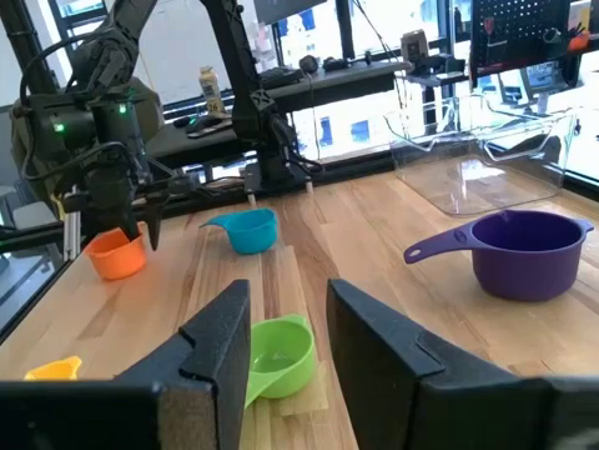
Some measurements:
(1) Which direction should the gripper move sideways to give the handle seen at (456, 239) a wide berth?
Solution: left
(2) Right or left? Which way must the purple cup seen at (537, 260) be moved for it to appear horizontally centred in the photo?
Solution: left
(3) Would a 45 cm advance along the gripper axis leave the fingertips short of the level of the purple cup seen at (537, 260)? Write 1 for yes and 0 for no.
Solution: 0
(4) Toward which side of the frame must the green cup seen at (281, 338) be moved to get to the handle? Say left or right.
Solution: right
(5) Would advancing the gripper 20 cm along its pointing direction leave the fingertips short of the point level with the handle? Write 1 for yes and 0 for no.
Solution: 1
